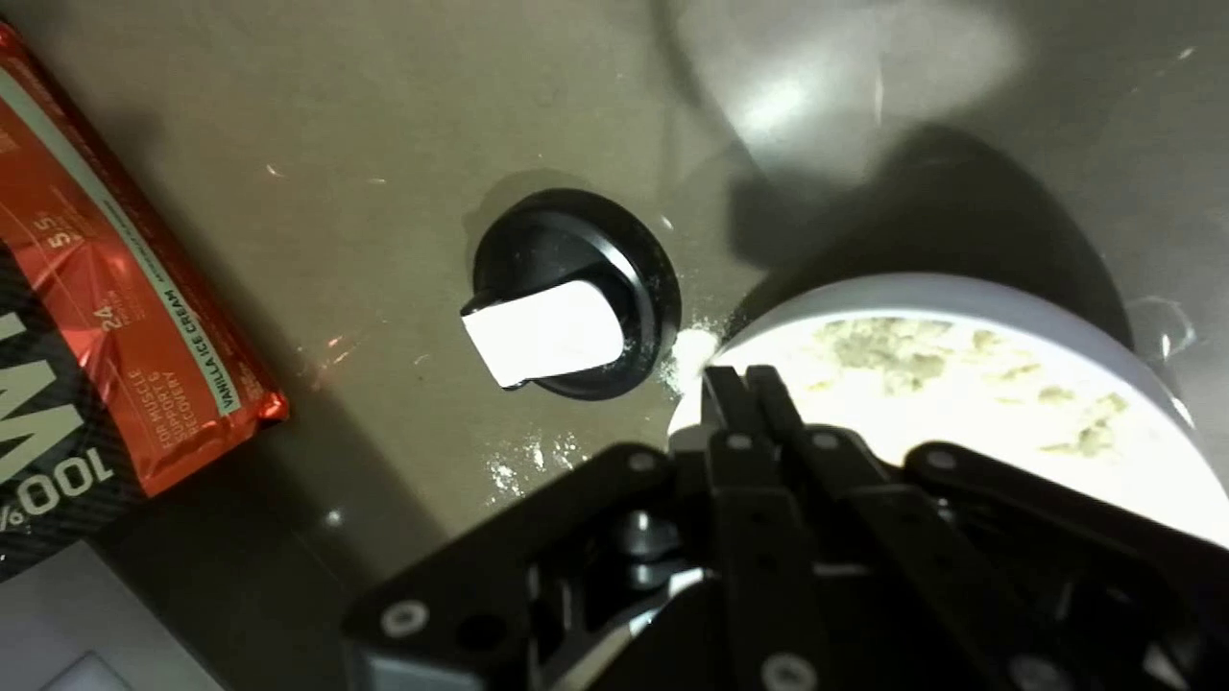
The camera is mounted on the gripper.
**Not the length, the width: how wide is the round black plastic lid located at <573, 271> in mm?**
Around 92mm

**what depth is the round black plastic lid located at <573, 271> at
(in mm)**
Around 277mm

